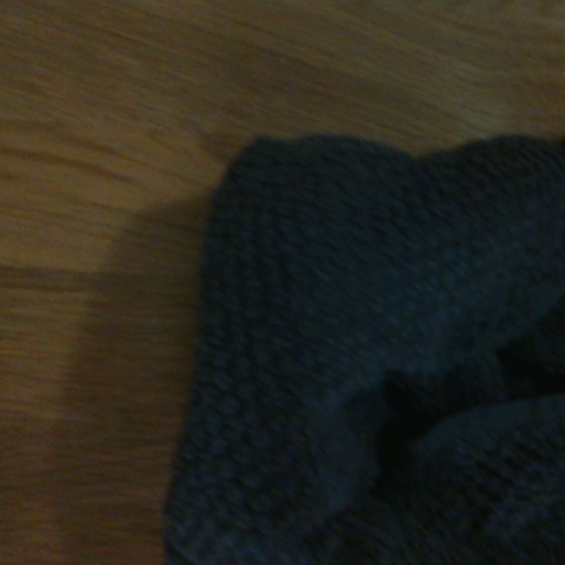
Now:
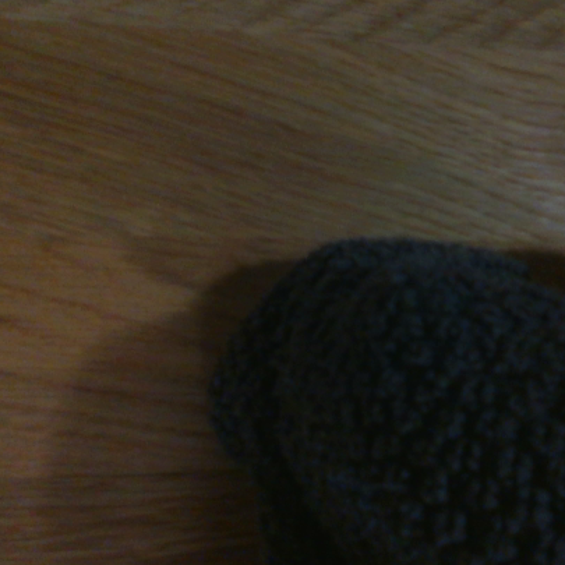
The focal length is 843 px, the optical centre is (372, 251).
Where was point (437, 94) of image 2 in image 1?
[413, 43]
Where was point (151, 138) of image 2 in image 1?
[218, 70]
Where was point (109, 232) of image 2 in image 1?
[188, 129]
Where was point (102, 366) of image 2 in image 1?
[180, 212]
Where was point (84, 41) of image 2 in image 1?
[180, 6]
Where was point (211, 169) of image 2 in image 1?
[255, 91]
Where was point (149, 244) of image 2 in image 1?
[213, 138]
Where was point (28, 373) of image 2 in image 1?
[136, 213]
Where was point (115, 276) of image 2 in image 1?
[190, 158]
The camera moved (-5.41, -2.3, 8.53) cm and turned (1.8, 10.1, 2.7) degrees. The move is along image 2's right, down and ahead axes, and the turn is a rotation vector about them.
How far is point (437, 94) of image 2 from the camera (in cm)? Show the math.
Match in image 1: (413, 43)
Lens distortion: small
Without the rotation = (413, 43) rotated by (-1.8, -10.1, -2.7) degrees = (255, 71)
Parallax in x = 255 − 437 = -182 px
Pixels from centre = 255 − 372 = -117 px
Depth = (focal length × move right − pixels from centre × move ahead) ÷ parallax = (843 × (-5.41) − (-117) × 8.53) ÷ (-182) = (-4560.63 − (-998.01)) ÷ (-182) = -3562.62 ÷ (-182) = 19.6 cm
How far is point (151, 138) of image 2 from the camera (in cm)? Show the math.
Match in image 1: (218, 70)
Lens distortion: small
Without the rotation = (218, 70) rotated by (-1.8, -10.1, -2.7) degrees = (51, 101)
Parallax in x = 51 − 151 = -100 px
Pixels from centre = 51 − 372 = -321 px
Depth = (focal length × move right − pixels from centre × move ahead) ÷ parallax = (843 × (-5.41) − (-321) × 8.53) ÷ (-100) = (-4560.63 − (-2738.13)) ÷ (-100) = -1822.5 ÷ (-100) = 18.2 cm
